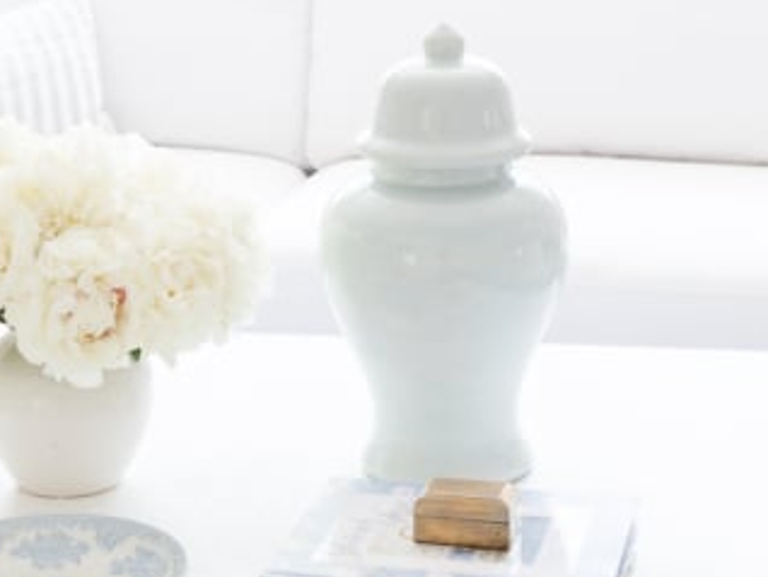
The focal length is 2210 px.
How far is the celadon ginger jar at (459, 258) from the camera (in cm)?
164.0
